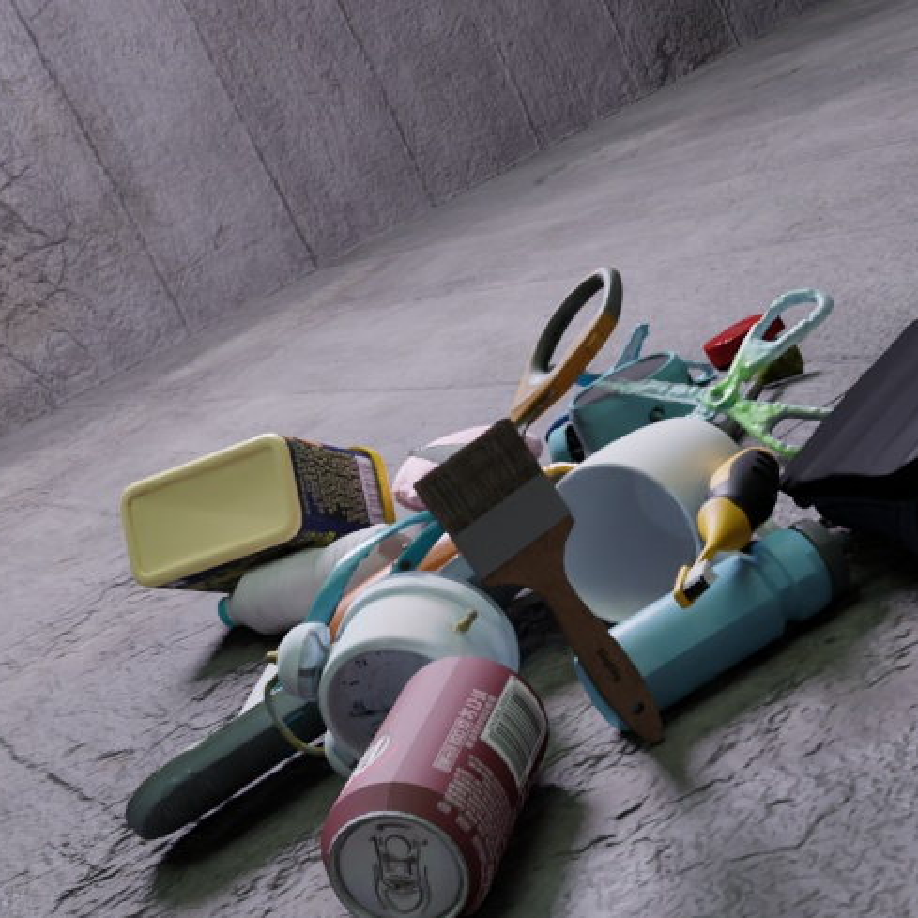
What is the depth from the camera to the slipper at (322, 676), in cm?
83.9
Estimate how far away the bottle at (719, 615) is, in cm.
72.4
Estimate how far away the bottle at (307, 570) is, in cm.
102.8
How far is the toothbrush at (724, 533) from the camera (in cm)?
71.7
